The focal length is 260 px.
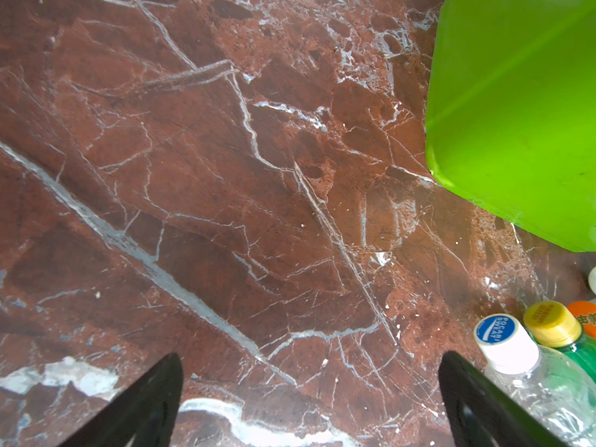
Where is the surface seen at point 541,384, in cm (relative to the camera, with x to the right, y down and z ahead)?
(15.5, 9.5, 15.9)

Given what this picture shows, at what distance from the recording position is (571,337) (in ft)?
0.60

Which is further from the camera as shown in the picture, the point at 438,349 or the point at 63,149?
the point at 438,349

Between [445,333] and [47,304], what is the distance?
249mm

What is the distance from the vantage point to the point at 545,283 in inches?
9.56

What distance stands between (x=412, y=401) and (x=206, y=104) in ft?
0.78

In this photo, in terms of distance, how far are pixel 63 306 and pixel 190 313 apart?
0.06 m

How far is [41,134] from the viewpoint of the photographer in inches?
5.72

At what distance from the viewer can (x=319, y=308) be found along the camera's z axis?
0.17 m

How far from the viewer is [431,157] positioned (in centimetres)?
21.8

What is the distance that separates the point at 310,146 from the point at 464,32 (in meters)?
0.17

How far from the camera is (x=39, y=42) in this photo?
0.500 ft

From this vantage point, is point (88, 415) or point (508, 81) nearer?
point (88, 415)

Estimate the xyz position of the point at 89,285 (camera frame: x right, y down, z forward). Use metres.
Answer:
(-0.106, 0.030, 0.140)

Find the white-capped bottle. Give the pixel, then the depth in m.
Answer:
(507, 342), 0.161 m

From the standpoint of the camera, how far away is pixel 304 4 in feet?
0.70

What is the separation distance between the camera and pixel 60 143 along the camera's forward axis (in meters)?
0.15

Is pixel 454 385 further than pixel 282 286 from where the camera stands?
No
